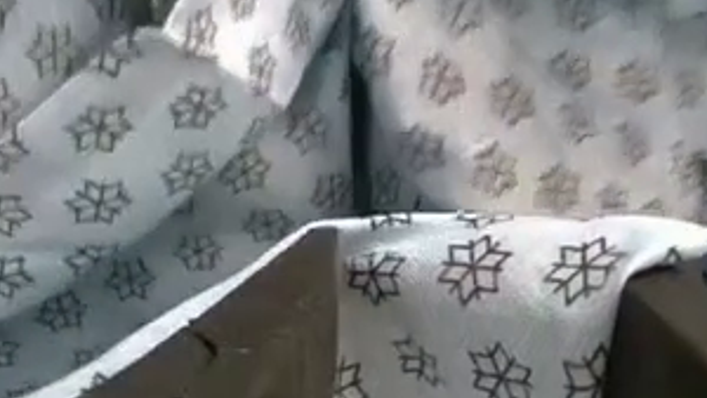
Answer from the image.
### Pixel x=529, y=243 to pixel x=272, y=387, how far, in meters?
The estimated distance from pixel x=272, y=387 to pixel x=529, y=243 is 0.036 m.

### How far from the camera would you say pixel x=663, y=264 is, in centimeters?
From where the picture was taken, pixel x=663, y=264 is about 8.5 cm away.

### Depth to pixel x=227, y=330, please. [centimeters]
Along the camera's viewing axis, pixel x=227, y=330 is 7.7 cm out.

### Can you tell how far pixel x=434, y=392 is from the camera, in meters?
In this image, the depth of pixel x=434, y=392 is roughly 0.103 m.

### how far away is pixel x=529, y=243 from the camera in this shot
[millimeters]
Measured from the camera, pixel x=529, y=243 is 91 mm away.

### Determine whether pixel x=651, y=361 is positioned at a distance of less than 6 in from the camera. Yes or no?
Yes.

